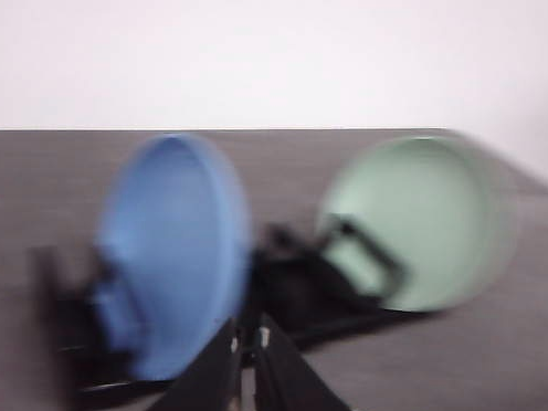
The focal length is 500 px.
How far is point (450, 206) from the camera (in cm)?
54.3
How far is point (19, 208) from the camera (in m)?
0.59
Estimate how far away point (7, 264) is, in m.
0.51
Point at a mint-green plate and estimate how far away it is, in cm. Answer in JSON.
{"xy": [424, 195], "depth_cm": 56.6}
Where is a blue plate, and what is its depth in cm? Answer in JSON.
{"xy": [174, 236], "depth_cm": 43.6}
